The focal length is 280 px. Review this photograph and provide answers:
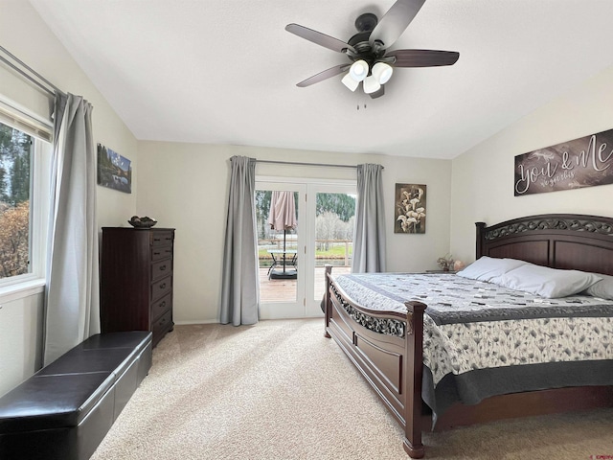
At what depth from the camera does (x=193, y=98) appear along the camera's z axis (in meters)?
2.91

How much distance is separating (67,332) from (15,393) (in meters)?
0.57

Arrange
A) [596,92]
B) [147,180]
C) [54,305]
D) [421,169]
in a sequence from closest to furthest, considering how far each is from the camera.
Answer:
1. [54,305]
2. [596,92]
3. [147,180]
4. [421,169]

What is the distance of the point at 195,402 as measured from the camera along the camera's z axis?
2.13 metres

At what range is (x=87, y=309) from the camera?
91.9 inches

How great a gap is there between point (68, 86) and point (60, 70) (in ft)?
0.41

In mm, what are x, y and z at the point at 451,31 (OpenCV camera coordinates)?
(1084, -1484, 2121)

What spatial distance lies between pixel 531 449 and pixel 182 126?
4234 millimetres

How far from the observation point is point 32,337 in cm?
198

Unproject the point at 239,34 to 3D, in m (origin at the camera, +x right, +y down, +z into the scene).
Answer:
(-0.50, -1.48, 2.14)

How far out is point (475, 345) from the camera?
169 centimetres

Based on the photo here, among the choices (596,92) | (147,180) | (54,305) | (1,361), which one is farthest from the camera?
(147,180)

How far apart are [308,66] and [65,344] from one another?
9.58ft

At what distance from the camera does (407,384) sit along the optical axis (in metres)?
1.67

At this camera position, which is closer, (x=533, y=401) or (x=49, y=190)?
(x=533, y=401)

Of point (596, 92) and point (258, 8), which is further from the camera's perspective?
point (596, 92)

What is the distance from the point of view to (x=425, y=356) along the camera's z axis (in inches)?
63.7

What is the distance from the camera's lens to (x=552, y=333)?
1813 millimetres

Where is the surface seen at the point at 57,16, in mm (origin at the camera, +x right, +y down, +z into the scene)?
(-1719, -1474, 1965)

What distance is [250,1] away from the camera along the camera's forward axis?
1.88 meters

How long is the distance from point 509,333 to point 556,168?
2157 mm

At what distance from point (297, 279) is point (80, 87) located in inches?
125

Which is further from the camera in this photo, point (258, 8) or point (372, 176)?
point (372, 176)
